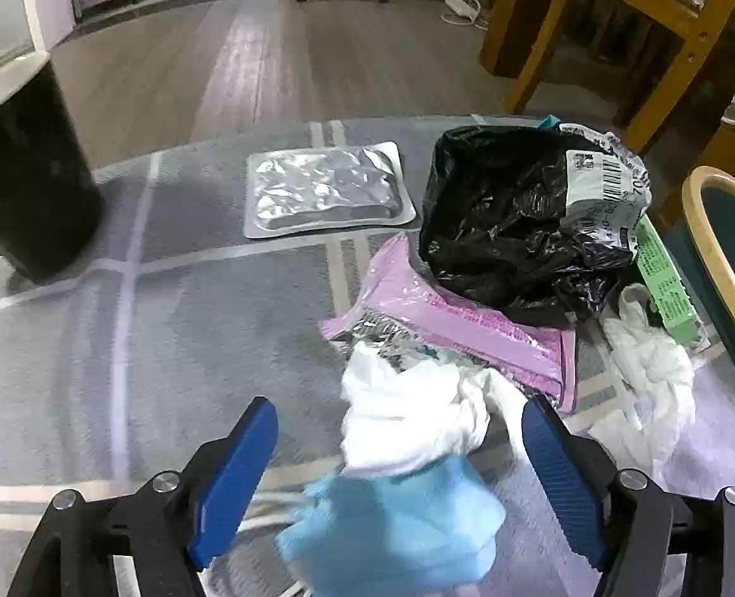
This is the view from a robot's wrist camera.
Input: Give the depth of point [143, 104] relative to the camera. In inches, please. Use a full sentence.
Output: The depth of point [143, 104] is 27.1 inches.
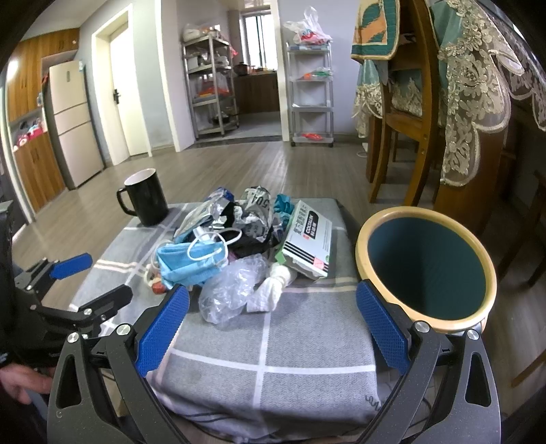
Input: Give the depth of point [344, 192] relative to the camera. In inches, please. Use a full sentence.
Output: The depth of point [344, 192] is 37.4 inches.
